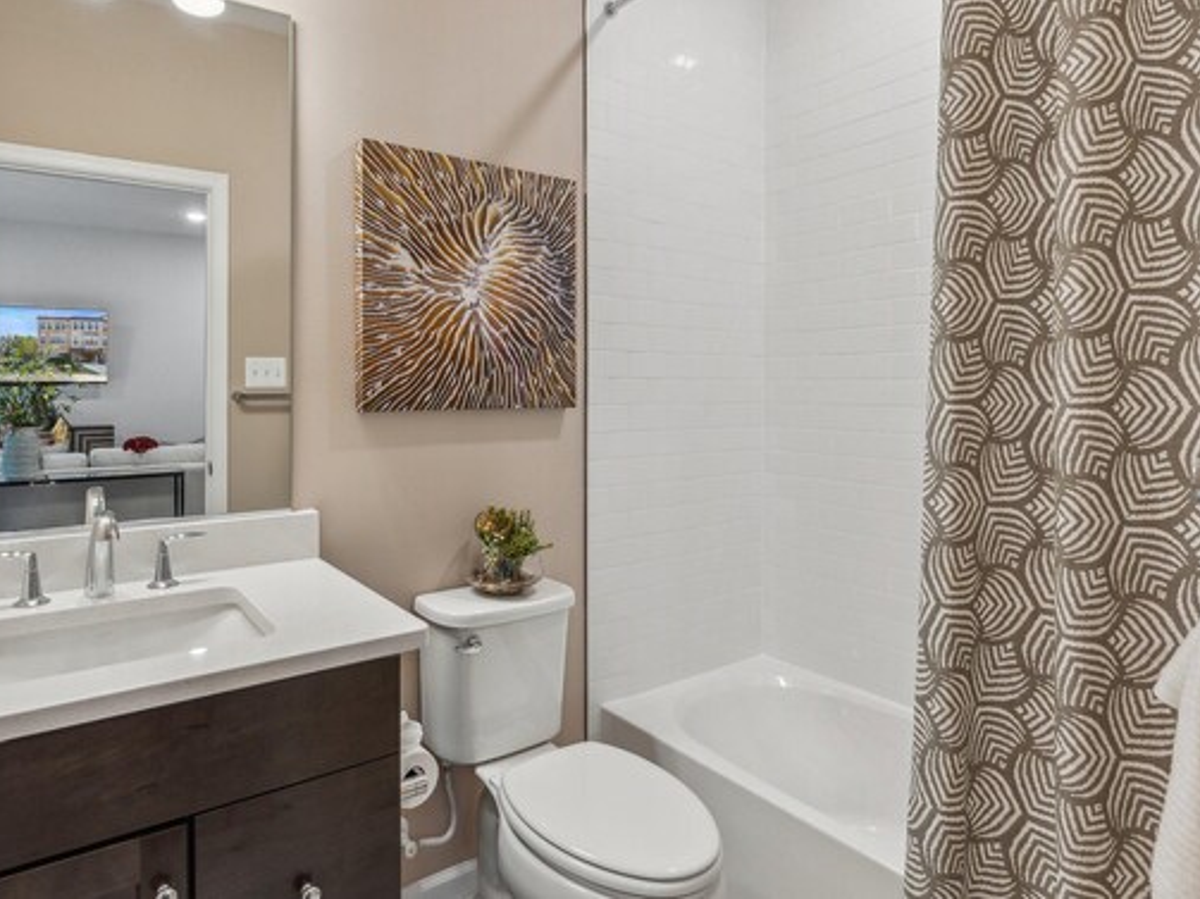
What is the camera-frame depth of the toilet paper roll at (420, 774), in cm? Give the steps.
Edges: (420, 746), (417, 807)
True size across the line of sight ≈ 12.7 cm
Size in the image = √((420 - 417)² + (807 - 746)²) = 61 px
Focal length ≈ 780 px
Distance = focal length · true size / size in the image = 780 · 12.7 / 61 = 162.4 cm
